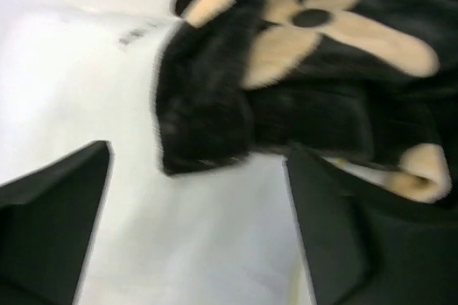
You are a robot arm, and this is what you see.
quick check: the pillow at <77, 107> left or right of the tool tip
left

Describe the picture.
A dark, soft-looking cloth with a beige floral pattern lies over a white, pillow-like surface, with two black gripper fingers at the lower edges.

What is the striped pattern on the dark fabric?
It's not striped; it has beige flower shapes.

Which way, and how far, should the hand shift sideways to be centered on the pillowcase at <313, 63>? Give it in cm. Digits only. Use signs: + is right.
6.7

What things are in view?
A black and beige patterned cloth, a white pillow-like item and two black gripper fingers.

